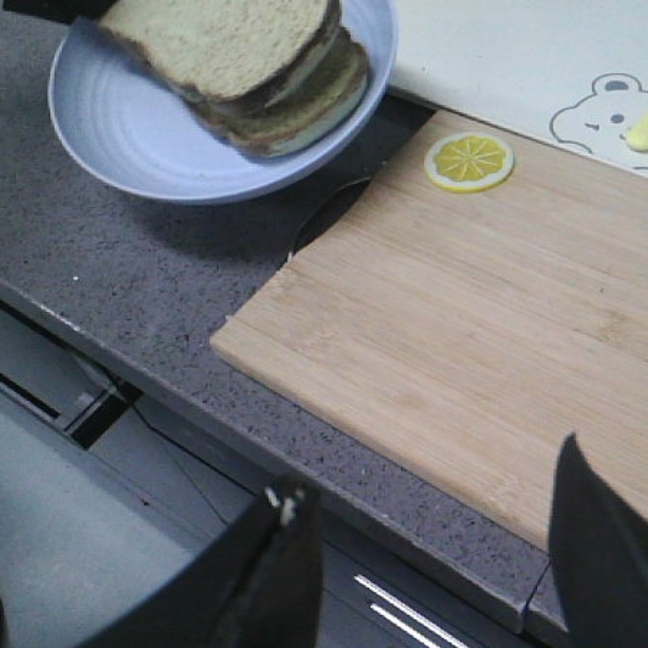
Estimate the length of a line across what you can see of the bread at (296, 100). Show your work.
Physical size ≈ 9.7 cm
Edge pixels: (224, 137), (368, 64)
Apparent size = √((368 − 224)² + (137 − 64)²) = 161 px
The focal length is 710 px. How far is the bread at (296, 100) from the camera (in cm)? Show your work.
Distance from the camera = focal length × physical size ÷ apparent size = 710 × 9.7 ÷ 161 = 42.8 cm
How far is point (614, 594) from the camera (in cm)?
8.0
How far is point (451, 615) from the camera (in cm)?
46.0
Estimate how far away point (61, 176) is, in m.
0.519
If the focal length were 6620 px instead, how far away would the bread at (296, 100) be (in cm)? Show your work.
Distance from the camera = focal length × physical size ÷ apparent size = 6620 × 9.7 ÷ 161 = 398.8 cm
